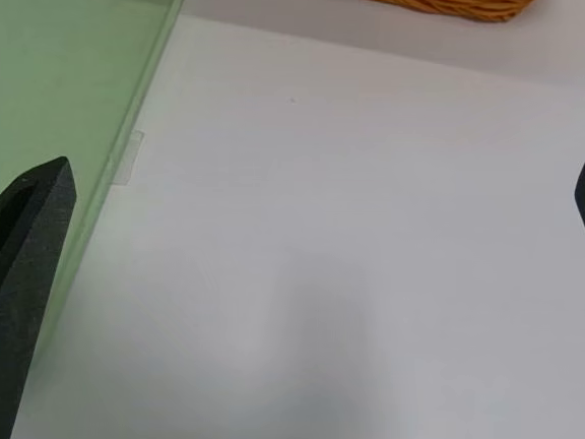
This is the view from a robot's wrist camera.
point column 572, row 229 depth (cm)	29.5
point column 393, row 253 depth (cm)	27.7
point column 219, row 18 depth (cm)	34.5
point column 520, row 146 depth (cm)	31.9
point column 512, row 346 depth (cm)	25.9
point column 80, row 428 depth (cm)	22.2
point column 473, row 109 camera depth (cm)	33.0
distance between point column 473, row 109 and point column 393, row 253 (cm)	9.9
